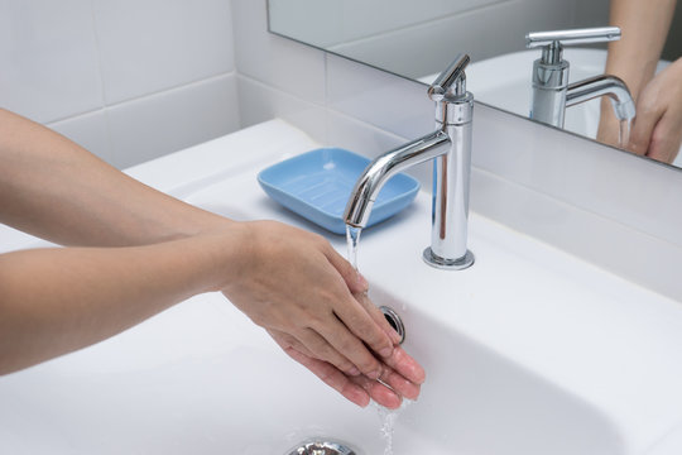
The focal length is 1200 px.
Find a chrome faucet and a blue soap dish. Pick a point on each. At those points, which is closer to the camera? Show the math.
Chrome faucet: at (445, 171), depth ≈ 90.2 cm
Blue soap dish: at (331, 187), depth ≈ 104.4 cm
Depths: 90.2 < 104.4
Closer: chrome faucet
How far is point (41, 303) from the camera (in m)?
0.666
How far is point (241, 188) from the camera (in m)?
1.060
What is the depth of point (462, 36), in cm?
96.3
